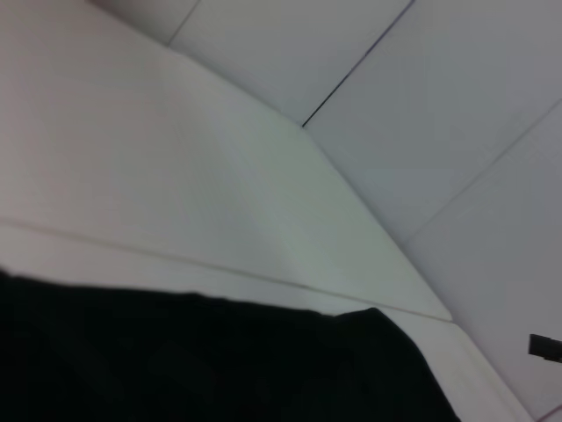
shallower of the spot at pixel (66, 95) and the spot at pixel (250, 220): the spot at pixel (66, 95)
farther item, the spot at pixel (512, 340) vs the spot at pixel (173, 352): the spot at pixel (512, 340)
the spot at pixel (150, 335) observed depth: 0.363 m
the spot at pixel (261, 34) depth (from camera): 1.050 m
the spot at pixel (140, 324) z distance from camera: 0.364 m
